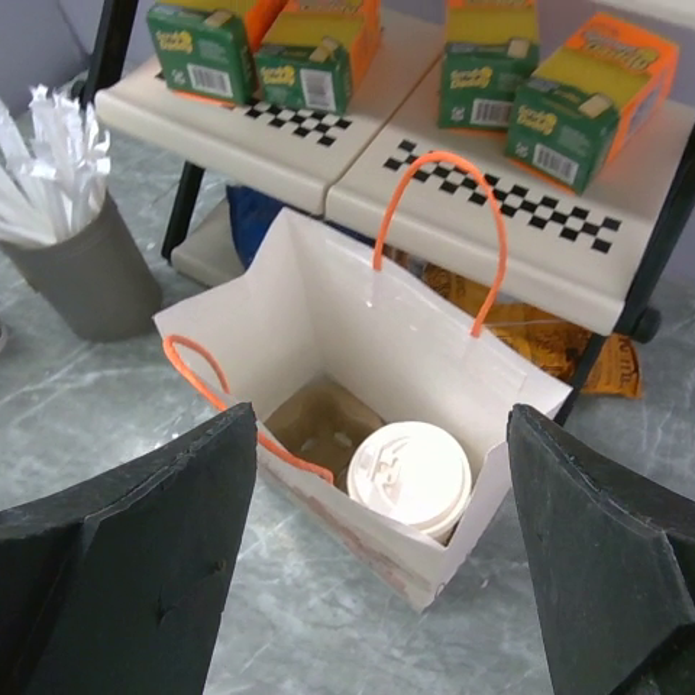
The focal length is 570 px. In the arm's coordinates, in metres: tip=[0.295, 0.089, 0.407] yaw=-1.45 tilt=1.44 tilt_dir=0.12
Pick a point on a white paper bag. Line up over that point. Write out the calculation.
White paper bag: pixel (313, 312)
Where the gripper would land: (392, 614)
Offset right in the image: about -0.064 m
Offset up in the image: about 0.190 m
Image right, in the arm's axes = (cos(yaw), sin(yaw)) = (cos(-1.45), sin(-1.45)) = (0.121, -0.993)
Image up, in the arm's axes = (-sin(yaw), cos(yaw)) = (0.993, 0.121)
Move = offset right * image right + offset up * image up = -0.064 * (0.121, -0.993) + 0.190 * (0.993, 0.121) = (0.181, 0.087) m
Target = tip + move = (0.295, 0.089) + (0.181, 0.087) = (0.476, 0.176) m
Length of the move = sqrt(0.181^2 + 0.087^2) = 0.201 m
Lined up to begin with (within 0.02 m)? 0.201 >= 0.02, so no
